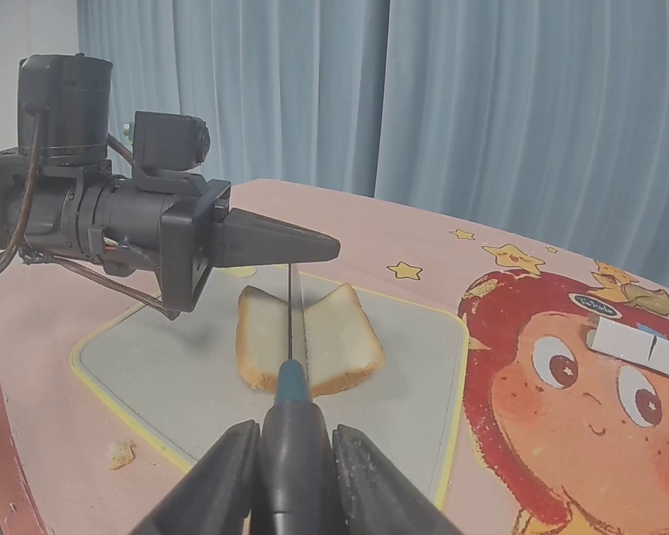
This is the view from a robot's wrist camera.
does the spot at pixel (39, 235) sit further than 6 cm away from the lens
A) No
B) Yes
B)
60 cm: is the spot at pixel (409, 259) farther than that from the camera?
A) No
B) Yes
A)
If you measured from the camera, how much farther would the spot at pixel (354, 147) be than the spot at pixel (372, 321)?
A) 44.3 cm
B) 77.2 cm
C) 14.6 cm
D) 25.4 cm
B)
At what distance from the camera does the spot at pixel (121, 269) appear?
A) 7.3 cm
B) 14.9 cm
B)
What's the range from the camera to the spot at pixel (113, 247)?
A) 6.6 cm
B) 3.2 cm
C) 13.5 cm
C)
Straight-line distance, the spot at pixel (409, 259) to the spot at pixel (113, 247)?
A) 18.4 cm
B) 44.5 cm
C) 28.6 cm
C)
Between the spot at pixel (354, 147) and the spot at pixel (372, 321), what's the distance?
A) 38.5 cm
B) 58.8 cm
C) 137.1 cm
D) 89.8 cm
D)
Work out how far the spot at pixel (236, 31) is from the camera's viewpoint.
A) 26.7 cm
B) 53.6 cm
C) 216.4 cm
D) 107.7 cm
D)
